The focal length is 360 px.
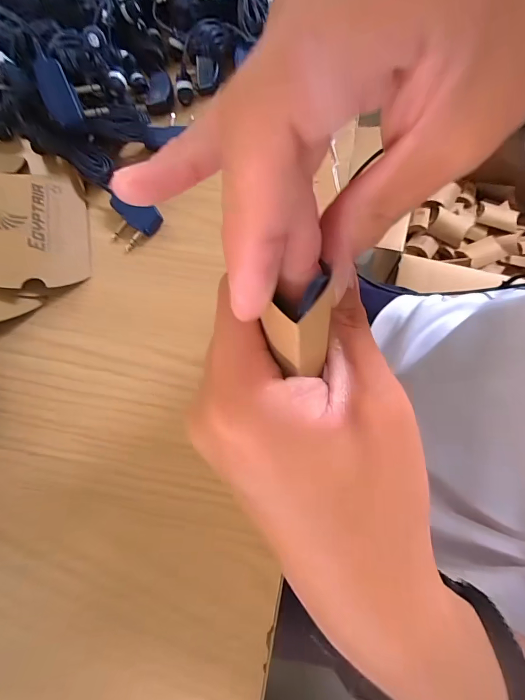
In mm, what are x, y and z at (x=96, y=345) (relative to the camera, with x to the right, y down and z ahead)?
(-93, -2, 203)

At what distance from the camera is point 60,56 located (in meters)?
0.21

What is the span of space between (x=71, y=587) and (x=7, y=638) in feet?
0.10

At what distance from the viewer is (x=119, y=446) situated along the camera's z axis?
0.602 ft

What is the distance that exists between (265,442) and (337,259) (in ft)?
0.20

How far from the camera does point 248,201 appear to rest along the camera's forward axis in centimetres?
8.1

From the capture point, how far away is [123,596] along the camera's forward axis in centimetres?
16.1

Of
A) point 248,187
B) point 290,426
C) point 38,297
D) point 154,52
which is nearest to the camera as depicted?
point 248,187

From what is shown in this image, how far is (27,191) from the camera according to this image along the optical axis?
0.22m

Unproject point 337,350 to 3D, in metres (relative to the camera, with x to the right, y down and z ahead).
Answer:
(0.026, 0.000, 0.124)

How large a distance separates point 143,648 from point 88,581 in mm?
37

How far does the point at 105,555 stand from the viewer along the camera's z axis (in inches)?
6.60

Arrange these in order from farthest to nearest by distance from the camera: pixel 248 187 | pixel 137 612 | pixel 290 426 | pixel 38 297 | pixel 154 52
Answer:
pixel 154 52
pixel 38 297
pixel 137 612
pixel 290 426
pixel 248 187

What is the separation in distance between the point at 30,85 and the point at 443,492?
39.4 cm

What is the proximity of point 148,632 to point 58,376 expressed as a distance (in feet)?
0.43

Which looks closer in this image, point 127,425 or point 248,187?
point 248,187

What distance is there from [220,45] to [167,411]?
0.25 m

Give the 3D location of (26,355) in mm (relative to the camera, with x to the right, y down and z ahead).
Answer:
(-133, 3, 202)

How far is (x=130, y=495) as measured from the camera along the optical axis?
0.576ft

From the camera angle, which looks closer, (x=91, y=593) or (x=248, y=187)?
(x=248, y=187)

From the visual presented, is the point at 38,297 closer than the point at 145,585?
No

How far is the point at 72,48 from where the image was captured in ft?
0.70

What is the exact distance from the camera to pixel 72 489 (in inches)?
6.93
